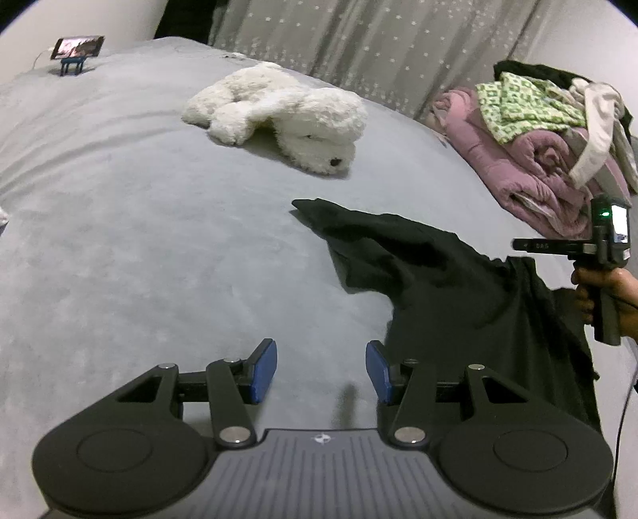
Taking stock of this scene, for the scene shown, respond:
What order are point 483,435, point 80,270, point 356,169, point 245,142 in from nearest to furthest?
point 483,435 → point 80,270 → point 245,142 → point 356,169

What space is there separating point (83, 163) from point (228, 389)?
30.8 centimetres

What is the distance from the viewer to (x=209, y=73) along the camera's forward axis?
0.630m

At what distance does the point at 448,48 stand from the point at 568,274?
1958 mm

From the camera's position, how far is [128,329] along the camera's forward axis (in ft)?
0.494

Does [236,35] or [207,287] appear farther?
[236,35]

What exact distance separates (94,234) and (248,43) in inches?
90.45

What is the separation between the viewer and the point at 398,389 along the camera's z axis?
0.317 feet

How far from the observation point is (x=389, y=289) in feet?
0.870

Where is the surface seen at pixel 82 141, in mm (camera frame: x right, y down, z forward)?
(-292, -166, 248)

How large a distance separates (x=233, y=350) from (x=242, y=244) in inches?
3.83

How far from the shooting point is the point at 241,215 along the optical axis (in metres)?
0.264

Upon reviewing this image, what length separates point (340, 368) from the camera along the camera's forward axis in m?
0.194

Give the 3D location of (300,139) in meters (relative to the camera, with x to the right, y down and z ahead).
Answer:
(-0.027, -0.181, 0.363)

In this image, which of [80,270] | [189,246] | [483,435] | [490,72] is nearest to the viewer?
[483,435]

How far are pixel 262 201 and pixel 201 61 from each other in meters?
0.853

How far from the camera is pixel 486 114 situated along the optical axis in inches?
32.60

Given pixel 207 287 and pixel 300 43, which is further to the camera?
pixel 300 43

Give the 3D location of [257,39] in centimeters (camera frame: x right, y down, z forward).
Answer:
(-46.9, -175.5, 165.3)

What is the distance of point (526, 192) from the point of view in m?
0.700

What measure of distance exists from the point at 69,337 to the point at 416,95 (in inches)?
94.62

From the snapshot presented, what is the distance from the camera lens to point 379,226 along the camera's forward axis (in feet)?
0.962

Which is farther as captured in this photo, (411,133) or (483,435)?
(411,133)
